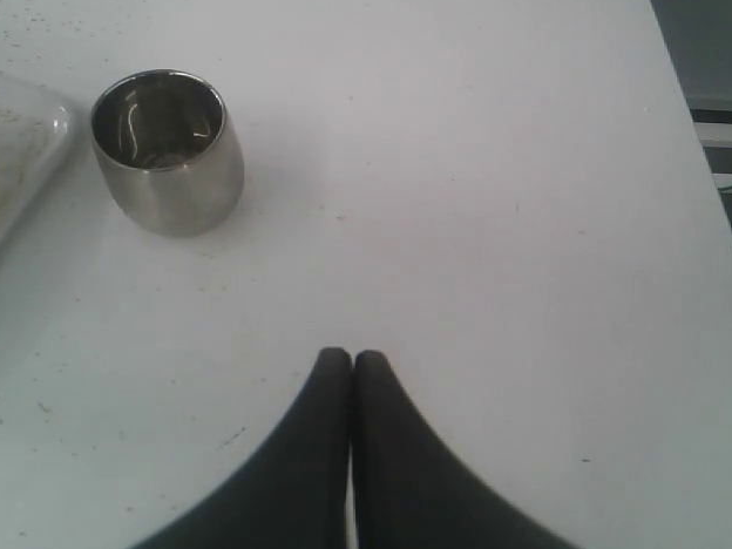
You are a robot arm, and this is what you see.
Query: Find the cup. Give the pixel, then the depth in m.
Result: 165,153, 0.391 meters
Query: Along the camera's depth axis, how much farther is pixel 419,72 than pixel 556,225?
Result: 0.070 meters
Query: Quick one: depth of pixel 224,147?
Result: 0.337 meters
